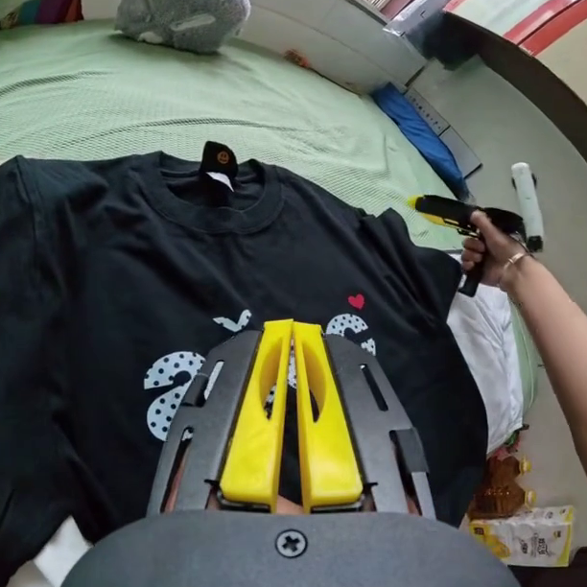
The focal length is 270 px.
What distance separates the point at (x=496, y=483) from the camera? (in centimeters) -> 83.0cm from the camera.
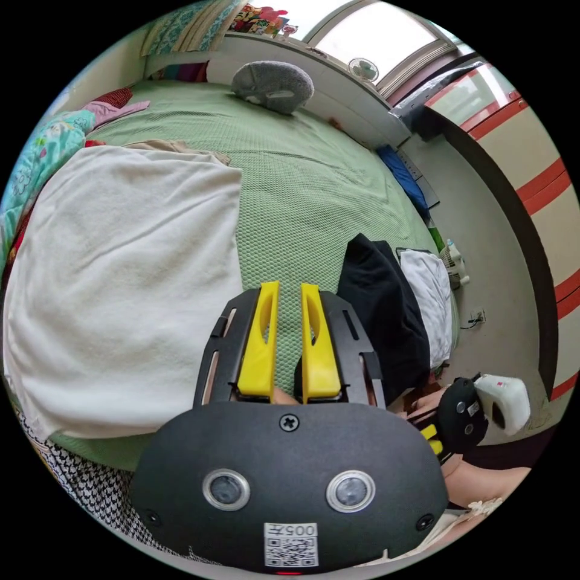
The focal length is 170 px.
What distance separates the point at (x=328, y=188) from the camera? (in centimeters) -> 44.5cm from the camera.
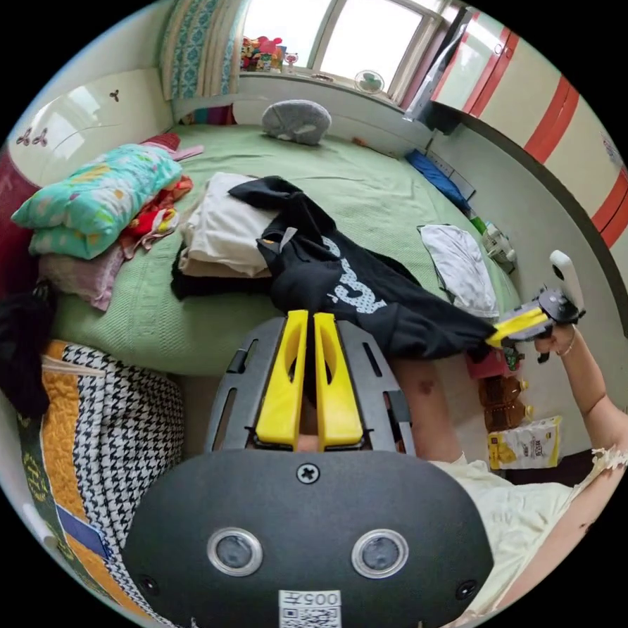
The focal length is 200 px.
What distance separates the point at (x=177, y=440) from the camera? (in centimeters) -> 47.9cm from the camera.
